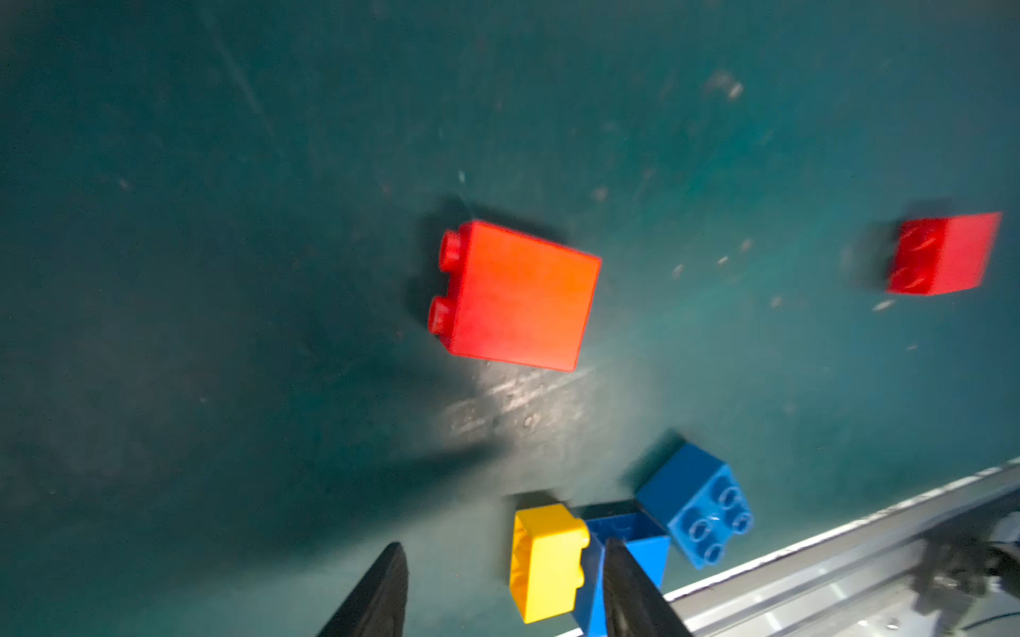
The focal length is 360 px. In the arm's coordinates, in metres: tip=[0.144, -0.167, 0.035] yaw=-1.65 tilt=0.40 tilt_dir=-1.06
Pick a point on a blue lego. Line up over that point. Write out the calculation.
Blue lego: pixel (692, 496)
Where the gripper would land: (474, 481)
Offset right in the picture ≈ 0.079 m
Offset up in the picture ≈ -0.014 m
Picture right, in the arm's axes = (cos(yaw), sin(yaw)) = (cos(-1.65), sin(-1.65)) = (-0.079, -0.997)
Picture up, in the arm's axes = (-sin(yaw), cos(yaw)) = (0.997, -0.079)
Move = offset right × picture right + offset up × picture up = 0.079 × (-0.079, -0.997) + (-0.014) × (0.997, -0.079) = (-0.020, -0.078) m
Target = tip + move = (0.144, -0.167) + (-0.020, -0.078) = (0.124, -0.245) m
Length of the move = √((-0.020)² + (-0.078)²) = 0.081 m
Lined up before the move (within 0.02 m)? 0.081 ≥ 0.02, so no
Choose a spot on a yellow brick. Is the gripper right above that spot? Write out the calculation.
Yellow brick: pixel (550, 534)
Where the gripper would land: (474, 481)
Offset right in the picture ≈ 0.022 m
Offset up in the picture ≈ -0.016 m
Picture right, in the arm's axes = (cos(yaw), sin(yaw)) = (cos(-1.65), sin(-1.65)) = (-0.079, -0.997)
Picture up, in the arm's axes = (-sin(yaw), cos(yaw)) = (0.997, -0.079)
Move = offset right × picture right + offset up × picture up = 0.022 × (-0.079, -0.997) + (-0.016) × (0.997, -0.079) = (-0.018, -0.021) m
Target = tip + move = (0.144, -0.167) + (-0.018, -0.021) = (0.126, -0.188) m
Length of the move = √((-0.018)² + (-0.021)²) = 0.028 m
Lined up (within 0.02 m)? 0.028 ≥ 0.02, so no
